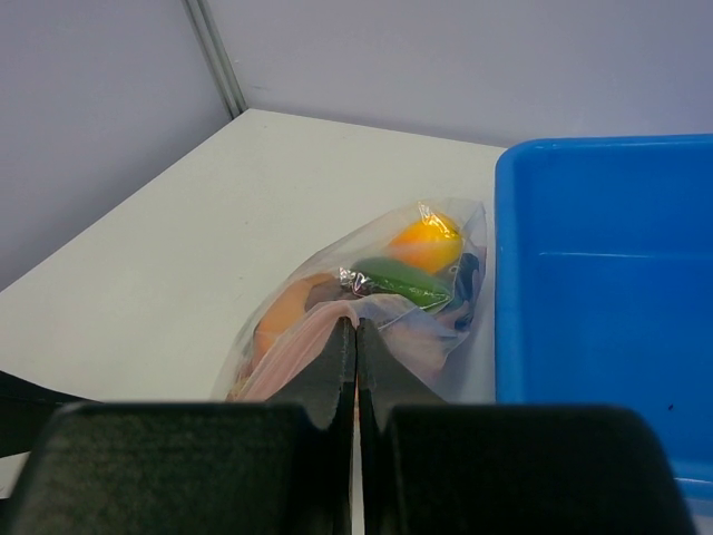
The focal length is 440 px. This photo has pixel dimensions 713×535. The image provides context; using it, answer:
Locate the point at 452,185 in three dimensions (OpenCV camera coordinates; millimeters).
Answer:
(123, -116, 586)

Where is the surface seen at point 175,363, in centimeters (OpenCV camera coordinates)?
(-19.5, 9.6, 45.6)

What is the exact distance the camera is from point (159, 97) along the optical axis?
0.74 m

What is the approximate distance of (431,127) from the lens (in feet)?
2.23

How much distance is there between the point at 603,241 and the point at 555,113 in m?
0.21

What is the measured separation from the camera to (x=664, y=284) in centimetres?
42.2

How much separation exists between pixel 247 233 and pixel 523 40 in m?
0.42

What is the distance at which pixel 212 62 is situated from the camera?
0.80 meters

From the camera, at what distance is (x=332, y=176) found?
2.120 feet

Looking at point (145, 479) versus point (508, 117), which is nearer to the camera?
point (145, 479)

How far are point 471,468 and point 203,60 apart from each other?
0.91 metres

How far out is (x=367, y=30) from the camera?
0.62 m

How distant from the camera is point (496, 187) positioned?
14.82 inches

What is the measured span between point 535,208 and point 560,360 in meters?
0.15

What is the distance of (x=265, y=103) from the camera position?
833 mm

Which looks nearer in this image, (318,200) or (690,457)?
(690,457)

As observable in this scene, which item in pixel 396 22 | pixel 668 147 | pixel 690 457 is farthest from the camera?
pixel 396 22
